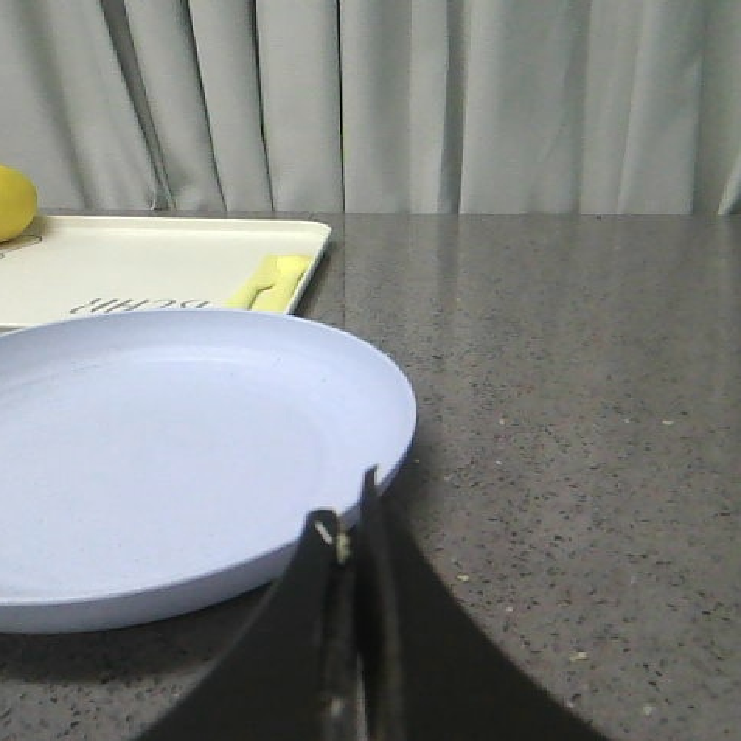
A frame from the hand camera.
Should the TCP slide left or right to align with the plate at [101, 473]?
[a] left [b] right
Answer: [a] left
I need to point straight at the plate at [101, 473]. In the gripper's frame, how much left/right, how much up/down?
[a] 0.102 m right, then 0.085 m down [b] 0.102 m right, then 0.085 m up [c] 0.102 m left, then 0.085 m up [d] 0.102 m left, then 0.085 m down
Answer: [d] 0.102 m left, then 0.085 m down
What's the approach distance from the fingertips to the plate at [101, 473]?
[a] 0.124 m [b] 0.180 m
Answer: [b] 0.180 m
